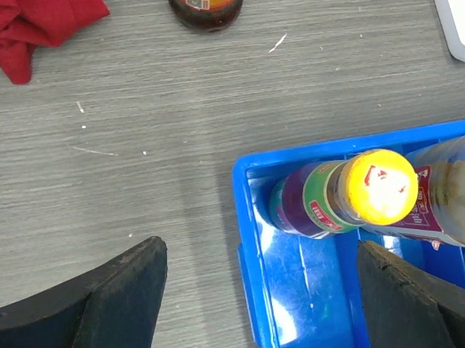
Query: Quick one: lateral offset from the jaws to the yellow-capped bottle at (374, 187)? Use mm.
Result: Right: 48 millimetres.
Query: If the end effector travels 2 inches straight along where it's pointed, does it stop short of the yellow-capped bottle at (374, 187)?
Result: No.
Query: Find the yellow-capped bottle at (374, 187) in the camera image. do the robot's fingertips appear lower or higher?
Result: Lower.
